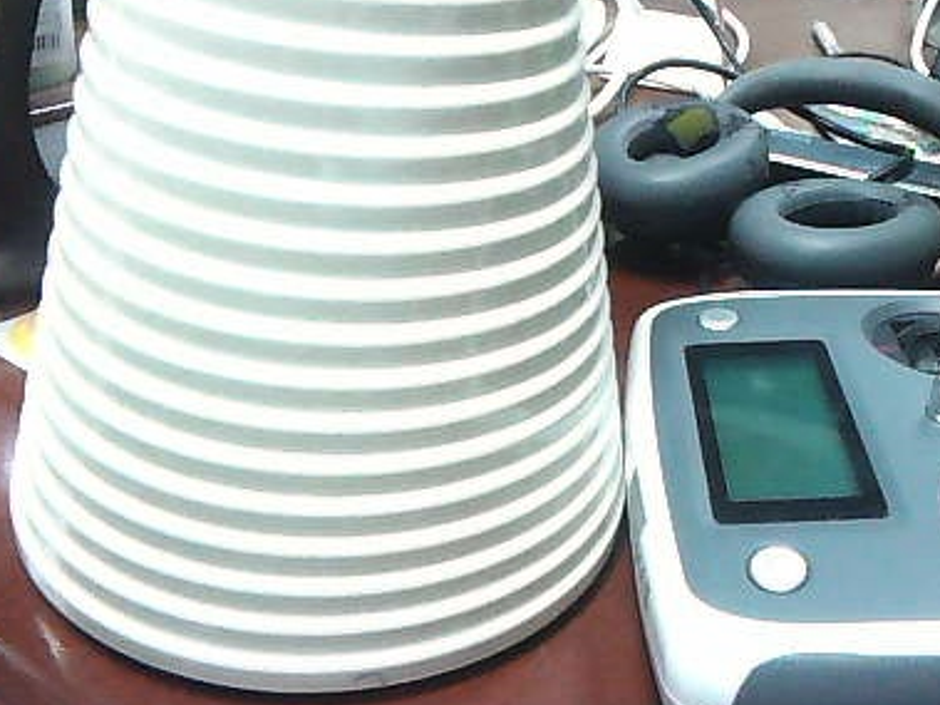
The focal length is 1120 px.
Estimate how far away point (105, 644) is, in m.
0.278
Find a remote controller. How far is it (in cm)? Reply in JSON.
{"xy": [923, 520], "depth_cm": 28.0}
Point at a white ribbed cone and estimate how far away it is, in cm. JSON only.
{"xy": [331, 199], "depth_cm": 23.3}
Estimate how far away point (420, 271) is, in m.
0.245
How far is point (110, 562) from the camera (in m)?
0.267
